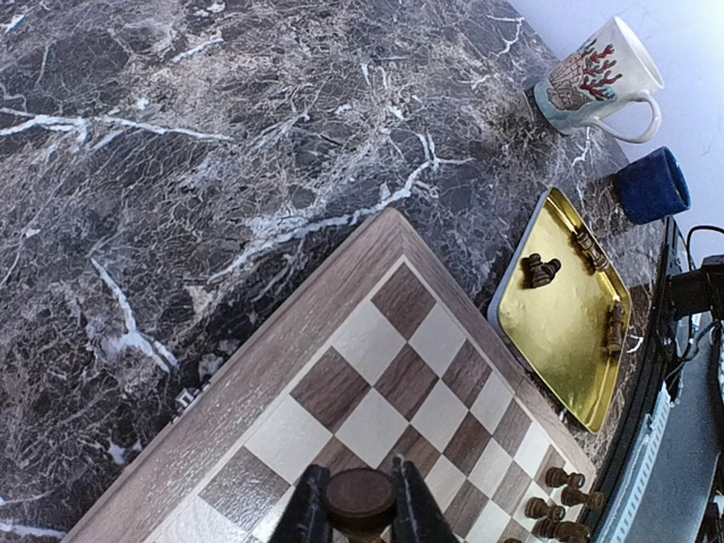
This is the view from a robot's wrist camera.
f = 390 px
Which is farther out, point (x=528, y=516) or point (x=432, y=62)?
=> point (x=432, y=62)
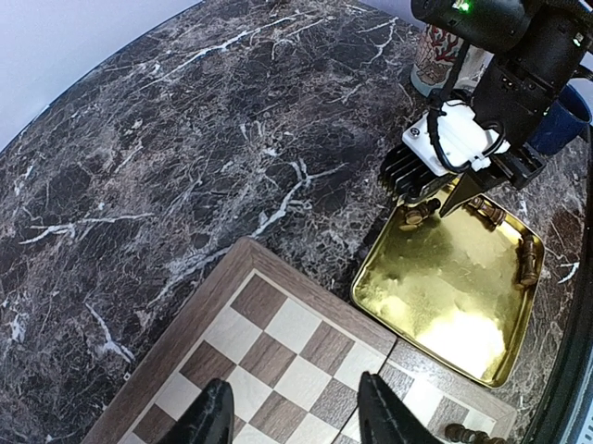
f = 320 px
Which is farther out, point (x=370, y=114) or point (x=252, y=280)?
=> point (x=370, y=114)
